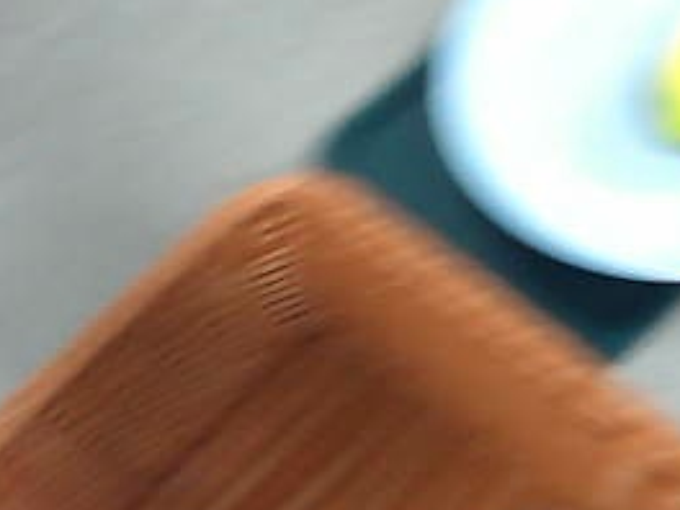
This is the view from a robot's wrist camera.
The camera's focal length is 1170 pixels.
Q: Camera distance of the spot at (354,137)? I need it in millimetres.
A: 520
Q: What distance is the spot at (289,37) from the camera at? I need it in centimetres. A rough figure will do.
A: 56
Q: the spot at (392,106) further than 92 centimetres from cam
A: no
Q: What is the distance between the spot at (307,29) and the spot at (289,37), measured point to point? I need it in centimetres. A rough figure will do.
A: 1
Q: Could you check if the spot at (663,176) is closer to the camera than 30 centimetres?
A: no
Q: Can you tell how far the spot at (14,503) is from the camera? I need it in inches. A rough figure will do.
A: 17
